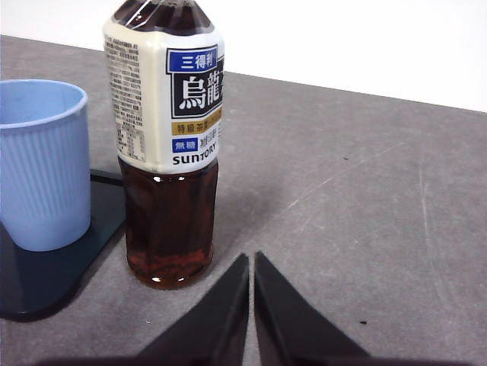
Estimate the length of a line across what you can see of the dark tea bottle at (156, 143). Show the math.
True span ≈ 5.6 cm
Endpoints: (117, 147), (218, 137)
Apparent span = √((218 - 117)² + (147 - 137)²) = 101 px
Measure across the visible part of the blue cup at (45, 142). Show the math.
True span ≈ 12.5 cm
Endpoints: (45, 80), (45, 250)
Apparent span = 250 - 80 = 170 px
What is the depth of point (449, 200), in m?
0.38
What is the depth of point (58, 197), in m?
0.23
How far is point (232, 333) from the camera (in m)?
0.08
